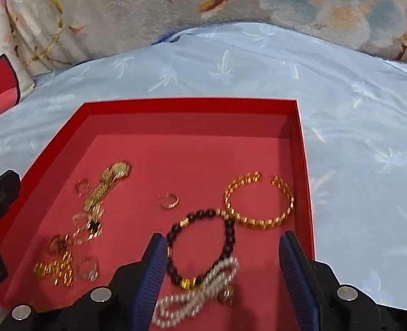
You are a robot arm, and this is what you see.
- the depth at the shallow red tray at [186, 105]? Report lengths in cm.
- 28.8cm
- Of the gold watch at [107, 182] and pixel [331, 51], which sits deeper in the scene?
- Pixel [331, 51]
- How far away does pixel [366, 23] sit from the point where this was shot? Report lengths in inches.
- 12.4in
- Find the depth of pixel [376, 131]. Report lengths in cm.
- 26.7cm
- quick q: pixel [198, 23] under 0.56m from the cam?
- Yes
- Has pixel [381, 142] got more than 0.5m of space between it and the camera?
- No
